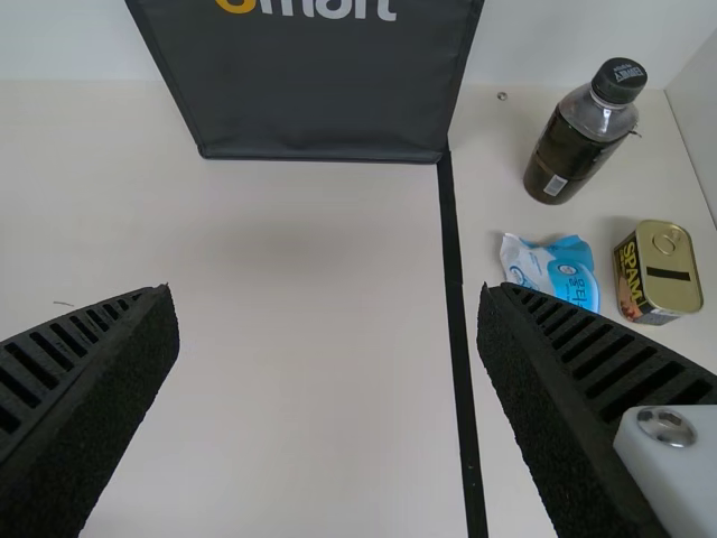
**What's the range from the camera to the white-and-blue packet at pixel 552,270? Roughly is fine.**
0.41 m.

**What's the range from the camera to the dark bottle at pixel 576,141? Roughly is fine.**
0.42 m.

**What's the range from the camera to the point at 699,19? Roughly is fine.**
0.50 m.

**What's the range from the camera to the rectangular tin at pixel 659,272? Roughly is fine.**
0.43 m.

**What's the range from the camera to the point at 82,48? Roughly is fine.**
0.54 m.

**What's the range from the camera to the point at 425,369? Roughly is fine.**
0.43 m.

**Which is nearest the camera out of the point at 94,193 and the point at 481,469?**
The point at 481,469.

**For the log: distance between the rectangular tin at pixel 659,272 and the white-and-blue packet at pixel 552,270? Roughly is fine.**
0.11 m.

